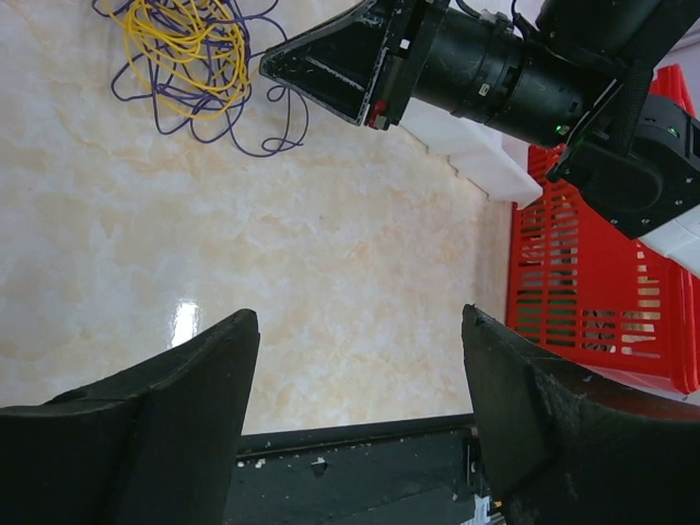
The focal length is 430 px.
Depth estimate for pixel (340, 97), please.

About 28.4 cm

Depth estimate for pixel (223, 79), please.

About 34.8 cm

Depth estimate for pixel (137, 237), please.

About 29.3 cm

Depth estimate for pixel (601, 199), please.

About 25.8 cm

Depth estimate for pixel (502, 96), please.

About 25.9 cm

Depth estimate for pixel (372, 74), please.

About 26.0 cm

